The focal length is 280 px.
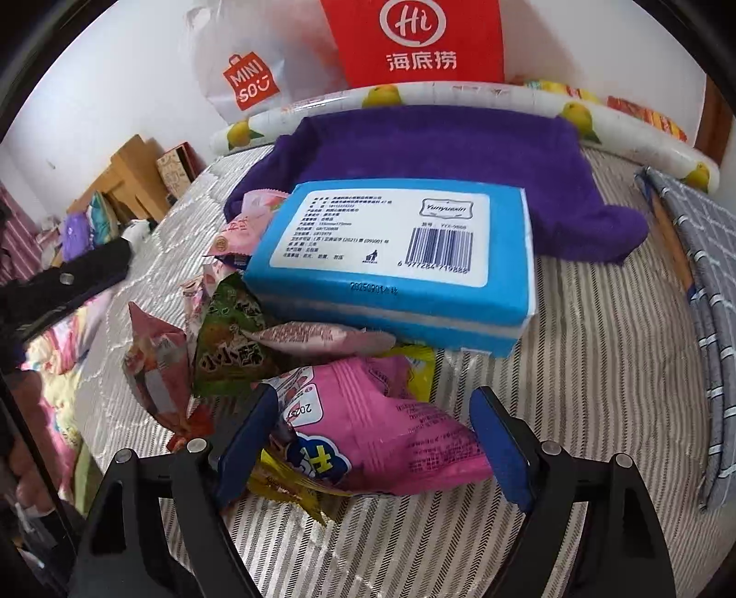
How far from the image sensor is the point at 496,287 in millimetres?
114

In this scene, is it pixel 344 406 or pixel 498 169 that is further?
pixel 498 169

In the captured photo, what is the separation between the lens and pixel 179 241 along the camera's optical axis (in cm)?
30.4

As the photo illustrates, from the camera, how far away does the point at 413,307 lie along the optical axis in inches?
5.15

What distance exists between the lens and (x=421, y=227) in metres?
0.14

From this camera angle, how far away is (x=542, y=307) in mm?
164

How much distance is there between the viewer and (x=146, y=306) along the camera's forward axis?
0.26 m

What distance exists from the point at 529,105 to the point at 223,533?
41.3 cm

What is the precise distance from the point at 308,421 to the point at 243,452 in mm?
26

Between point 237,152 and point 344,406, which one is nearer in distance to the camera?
point 344,406

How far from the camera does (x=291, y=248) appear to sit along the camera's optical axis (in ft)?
0.49

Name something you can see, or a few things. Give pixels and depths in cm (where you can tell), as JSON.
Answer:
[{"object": "purple towel", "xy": [442, 146], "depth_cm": 27.0}, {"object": "bright pink packet", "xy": [382, 442], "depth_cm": 8.7}, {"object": "blue tissue pack", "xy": [396, 257], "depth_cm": 13.1}, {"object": "grey checked cloth", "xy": [699, 257]}, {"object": "green packet", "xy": [230, 335], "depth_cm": 15.3}]

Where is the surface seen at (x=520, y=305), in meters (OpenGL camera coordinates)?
(0.062, 0.003, -0.109)

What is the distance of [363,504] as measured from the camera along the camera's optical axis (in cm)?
12.9

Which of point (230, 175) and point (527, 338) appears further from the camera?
point (230, 175)

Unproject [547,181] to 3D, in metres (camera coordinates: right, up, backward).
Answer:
(0.166, 0.125, -0.212)

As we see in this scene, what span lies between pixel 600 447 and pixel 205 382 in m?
0.25

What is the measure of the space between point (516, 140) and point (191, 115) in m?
0.76
